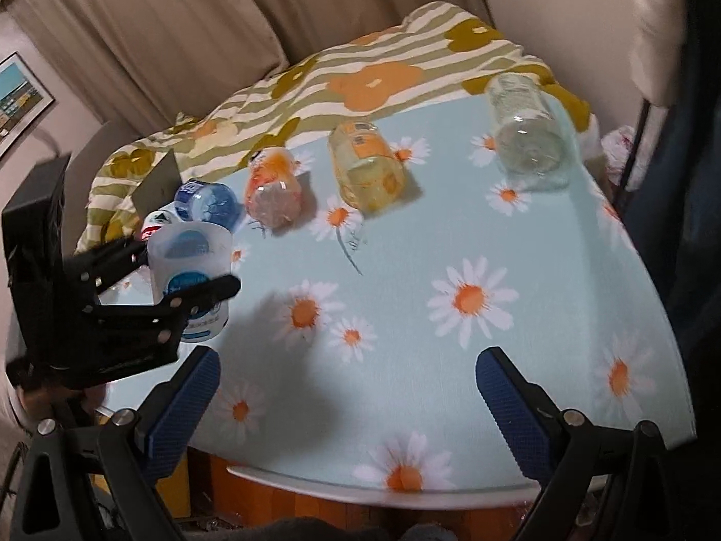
A pointer held at the yellow jar should indicate the cup. Which way in the image does it aim horizontally, right or left?
Answer: left
Suppose a gust pushed the yellow jar leftward in the camera's view. Would that bring it nearer to the cup side to side?
Answer: yes
